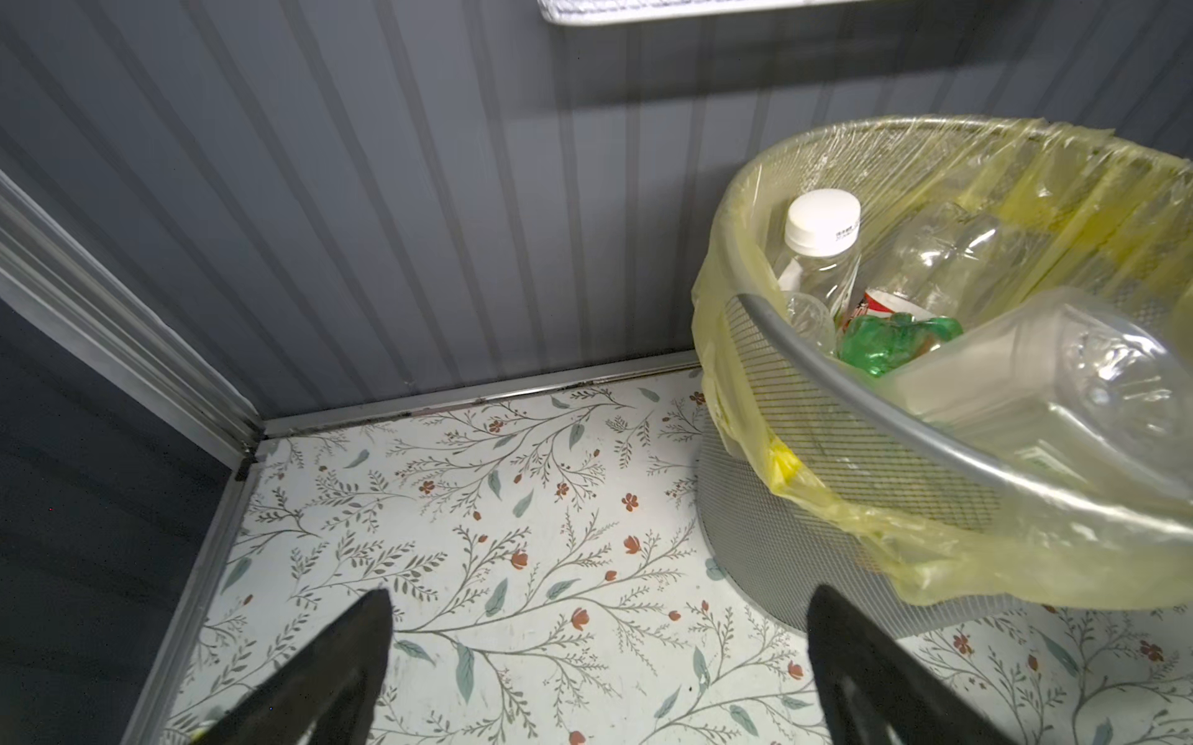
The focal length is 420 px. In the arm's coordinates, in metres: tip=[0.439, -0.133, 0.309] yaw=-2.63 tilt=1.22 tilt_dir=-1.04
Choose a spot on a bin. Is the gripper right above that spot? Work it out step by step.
Bin: pixel (839, 444)
Where the gripper would land: (616, 730)
Gap right in the picture ≈ 0.094 m
Gap up in the picture ≈ 0.064 m
Picture right, in the arm's axes = (cos(yaw), sin(yaw)) = (cos(-2.63), sin(-2.63)) = (-0.872, -0.490)
Picture up, in the arm's axes = (-sin(yaw), cos(yaw)) = (0.490, -0.872)
Move = gap right · picture right + gap up · picture up = 0.094 · (-0.872, -0.490) + 0.064 · (0.490, -0.872) = (-0.051, -0.102) m
New position = tip + move = (0.439, -0.133) + (-0.051, -0.102) = (0.388, -0.235) m
Distance to move = √((-0.051)² + (-0.102)²) = 0.114 m
Lined up (within 0.02 m)? 0.114 ≥ 0.02, so no
